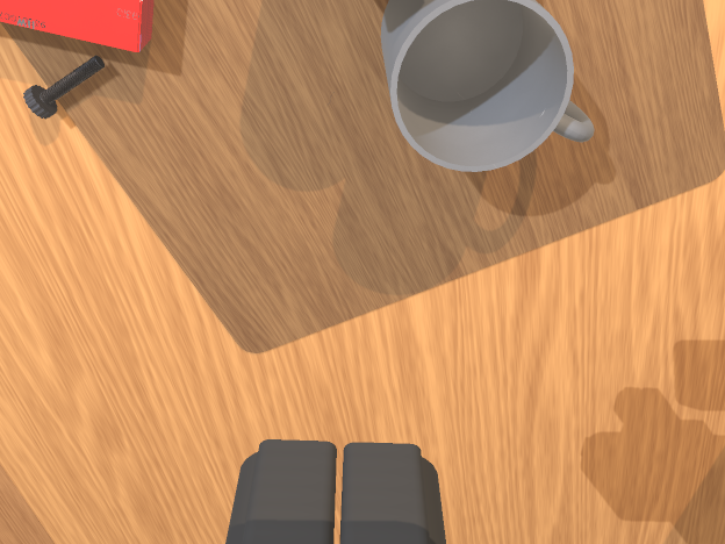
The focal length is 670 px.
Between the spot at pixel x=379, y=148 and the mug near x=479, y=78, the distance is 7.5 centimetres.
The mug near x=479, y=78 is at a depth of 40.5 centimetres.
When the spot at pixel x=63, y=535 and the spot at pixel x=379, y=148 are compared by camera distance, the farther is the spot at pixel x=63, y=535.
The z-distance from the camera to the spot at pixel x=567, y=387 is 55.6 centimetres.
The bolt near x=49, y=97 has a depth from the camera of 39.5 centimetres.
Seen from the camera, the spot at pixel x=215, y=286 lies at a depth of 48.9 centimetres.
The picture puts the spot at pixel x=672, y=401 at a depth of 56.8 centimetres.
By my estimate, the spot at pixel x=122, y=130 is 42.2 centimetres from the camera.
